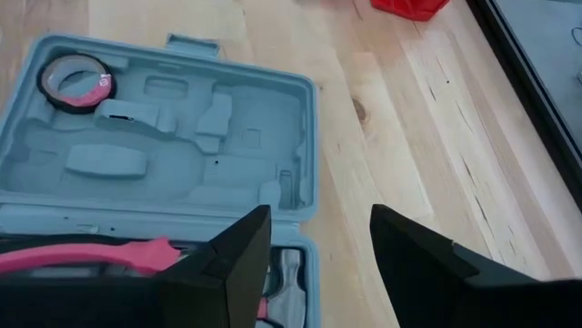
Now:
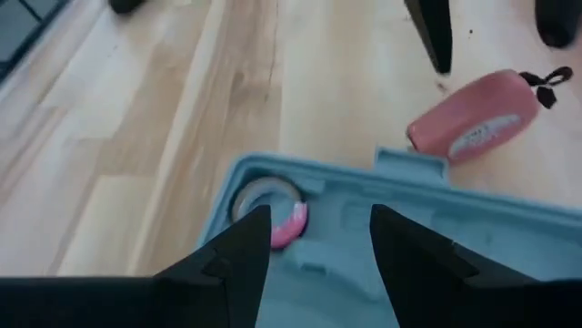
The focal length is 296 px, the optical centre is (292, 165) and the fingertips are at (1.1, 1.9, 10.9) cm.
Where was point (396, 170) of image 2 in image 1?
[182, 49]
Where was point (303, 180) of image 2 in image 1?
[107, 58]
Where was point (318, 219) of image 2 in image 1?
[125, 88]
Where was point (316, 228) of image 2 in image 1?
[123, 94]
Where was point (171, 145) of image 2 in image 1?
out of view
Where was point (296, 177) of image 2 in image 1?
[100, 55]
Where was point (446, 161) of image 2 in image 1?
[219, 43]
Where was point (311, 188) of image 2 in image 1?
[115, 63]
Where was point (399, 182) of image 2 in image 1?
[186, 58]
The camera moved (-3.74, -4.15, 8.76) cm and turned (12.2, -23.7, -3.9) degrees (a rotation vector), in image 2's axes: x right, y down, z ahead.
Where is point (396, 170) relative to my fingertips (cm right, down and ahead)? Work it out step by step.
Same point in image 1: (182, 49)
Lens distortion: small
With the camera's turn undone = (182, 49) rotated by (-12.2, 23.7, 3.9) degrees = (317, 120)
Disparity in x = 317 − 396 = -79 px
Pixels from centre = 317 − 292 = 25 px
Depth = (focal length × move right − pixels from centre × move ahead) ÷ disparity = (296 × (-3.74) − 25 × 8.76) ÷ (-79) = (-1107.04 − 219) ÷ (-79) = -1326.04 ÷ (-79) = 16.8 cm
Right of the camera = (x − centre x) × depth ÷ focal length = (396 − 292) × 16.8 ÷ 296 = 5.9 cm
Down from the camera = (y − centre y) × depth ÷ focal length = (170 − 165) × 16.8 ÷ 296 = 0.3 cm
Offset = (right, down, depth) − fingertips = (5.9, 0.3, 16.8) − (1.1, 1.9, 10.9) = (4.8, -1.6, 5.9) cm
Would the fingertips close on that exact spot? no
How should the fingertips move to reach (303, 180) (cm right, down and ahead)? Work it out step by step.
Same point in image 1: (107, 58)
Lens distortion: small
With the camera's turn undone = (107, 58) rotated by (-12.2, 23.7, 3.9) degrees = (258, 129)
Disparity in y = 129 − 180 = -51 px
Pixels from centre = 129 − 165 = -36 px
Depth = (focal length × move down − pixels from centre × move ahead) ÷ disparity = (296 × (-4.15) − (-36) × 8.76) ÷ (-51) = (-1228.4 − (-315.36)) ÷ (-51) = -913.04 ÷ (-51) = 17.9 cm
Right of the camera = (x − centre x) × depth ÷ focal length = (303 − 292) × 17.9 ÷ 296 = 0.7 cm
Down from the camera = (y − centre y) × depth ÷ focal length = (180 − 165) × 17.9 ÷ 296 = 0.9 cm
Offset = (right, down, depth) − fingertips = (0.7, 0.9, 17.9) − (1.1, 1.9, 10.9) = (-0.4, -1.0, 7.0) cm
Would the fingertips close on that exact spot? no
